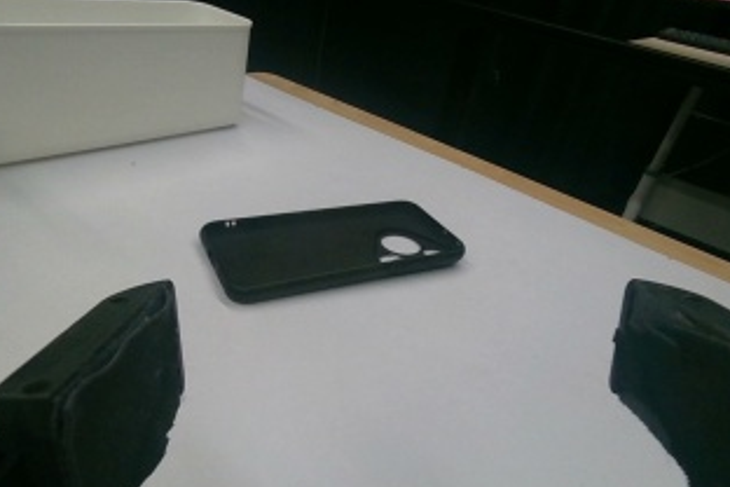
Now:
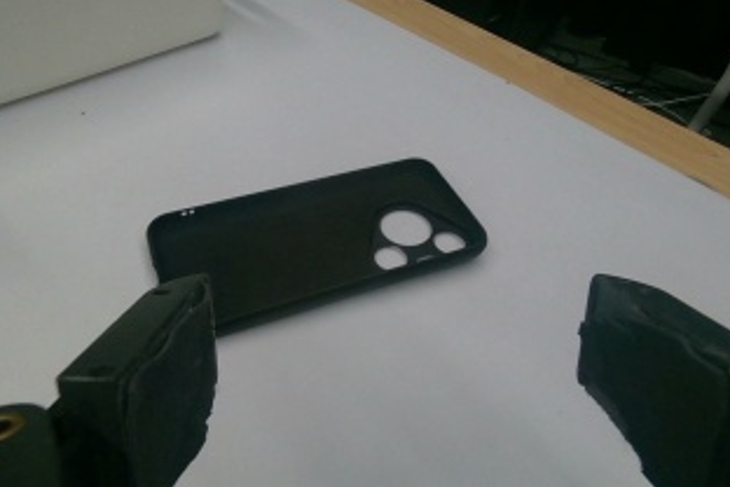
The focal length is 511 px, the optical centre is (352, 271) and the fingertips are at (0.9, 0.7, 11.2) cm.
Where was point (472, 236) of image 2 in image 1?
[452, 247]
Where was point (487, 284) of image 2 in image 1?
[466, 282]
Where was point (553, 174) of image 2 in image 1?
[507, 220]
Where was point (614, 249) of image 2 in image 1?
[560, 267]
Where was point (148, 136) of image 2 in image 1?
[188, 179]
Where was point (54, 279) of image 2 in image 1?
[123, 259]
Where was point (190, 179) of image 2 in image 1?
[227, 204]
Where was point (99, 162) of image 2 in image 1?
[150, 192]
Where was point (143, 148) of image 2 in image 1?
[185, 185]
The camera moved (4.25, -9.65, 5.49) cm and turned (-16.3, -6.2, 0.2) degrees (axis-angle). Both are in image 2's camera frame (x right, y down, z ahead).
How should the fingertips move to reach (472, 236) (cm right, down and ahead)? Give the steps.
Match in image 1: (452, 247)
Lens distortion: small
With the camera's turn undone = (452, 247) rotated by (16.3, 6.2, -0.2) degrees = (518, 92)
Shift in y = 92 - 236 = -144 px
Pixels from centre = 92 - 271 = -179 px
Depth = (focal length * move down - pixels from centre * move ahead) / shift = (511 * (-9.65) - (-179) * 5.49) / (-144) = (-4931.15 - (-982.71)) / (-144) = -3948.44 / (-144) = 27.4 cm
Right of the camera = (x - centre x) * depth / focal length = (472 - 352) * 27.4 / 511 = 6.4 cm
Down from the camera = (y - centre y) * depth / focal length = (236 - 271) * 27.4 / 511 = -1.9 cm
From the fingertips = (right, down, depth) - fingertips = (6.4, -1.9, 27.4) - (0.9, 0.7, 11.2) = (5.5, -2.6, 16.2) cm
Between the fingers? no
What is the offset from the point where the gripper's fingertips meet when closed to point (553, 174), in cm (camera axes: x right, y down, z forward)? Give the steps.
Match in image 1: (507, 220)
Lens distortion: small
With the camera's turn undone = (507, 220) rotated by (16.3, 6.2, -0.2) degrees = (584, 58)
Shift in y = 58 - 174 = -116 px
Pixels from centre = 58 - 271 = -213 px
Depth = (focal length * move down - pixels from centre * move ahead) / shift = (511 * (-9.65) - (-213) * 5.49) / (-116) = (-4931.15 - (-1169.37)) / (-116) = -3761.78 / (-116) = 32.4 cm
Right of the camera = (x - centre x) * depth / focal length = (553 - 352) * 32.4 / 511 = 12.7 cm
Down from the camera = (y - centre y) * depth / focal length = (174 - 271) * 32.4 / 511 = -6.2 cm
From the fingertips = (right, down, depth) - fingertips = (12.7, -6.2, 32.4) - (0.9, 0.7, 11.2) = (11.8, -6.9, 21.2) cm
Between the fingers? no
